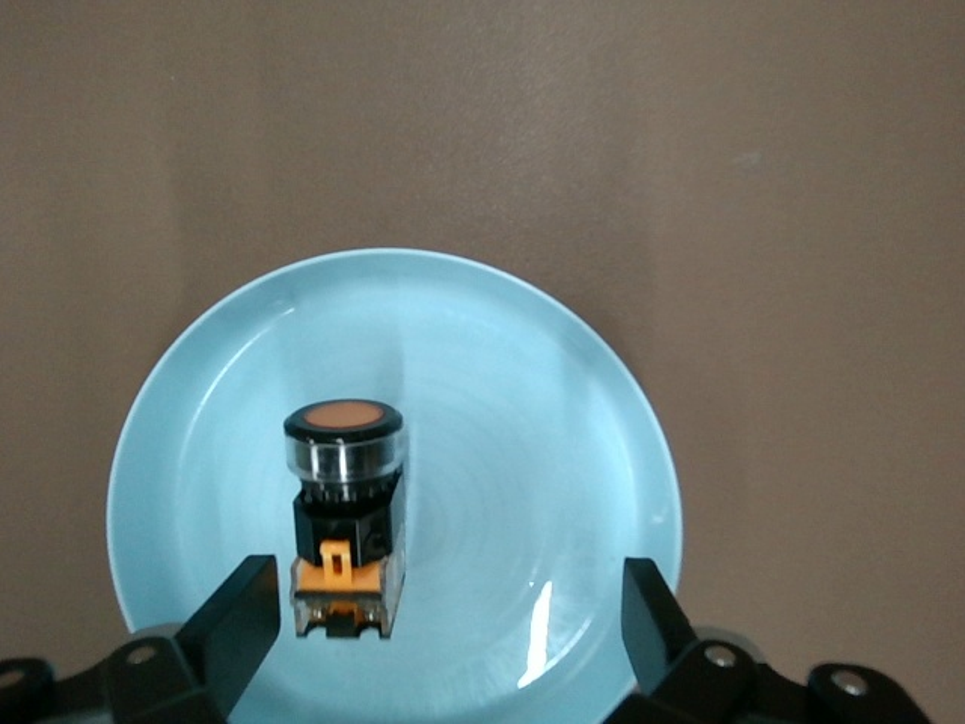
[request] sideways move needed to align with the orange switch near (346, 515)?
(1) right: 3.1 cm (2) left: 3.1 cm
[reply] (2) left: 3.1 cm
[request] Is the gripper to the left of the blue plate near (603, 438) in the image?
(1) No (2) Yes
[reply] (2) Yes
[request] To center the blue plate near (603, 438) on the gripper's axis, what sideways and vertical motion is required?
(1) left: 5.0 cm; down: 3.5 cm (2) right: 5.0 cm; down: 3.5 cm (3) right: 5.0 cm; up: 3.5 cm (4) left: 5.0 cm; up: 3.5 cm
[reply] (3) right: 5.0 cm; up: 3.5 cm
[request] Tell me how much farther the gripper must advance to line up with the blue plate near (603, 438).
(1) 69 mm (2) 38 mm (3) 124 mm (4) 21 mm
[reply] (2) 38 mm
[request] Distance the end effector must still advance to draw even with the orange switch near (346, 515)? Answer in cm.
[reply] 0.7 cm
